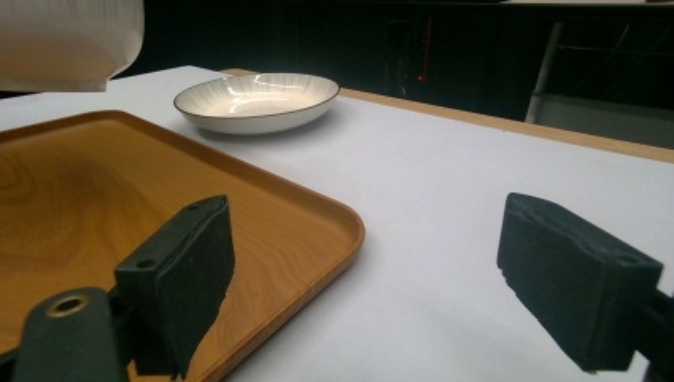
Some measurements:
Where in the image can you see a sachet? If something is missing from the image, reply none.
none
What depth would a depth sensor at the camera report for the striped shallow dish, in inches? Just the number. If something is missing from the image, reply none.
17.5
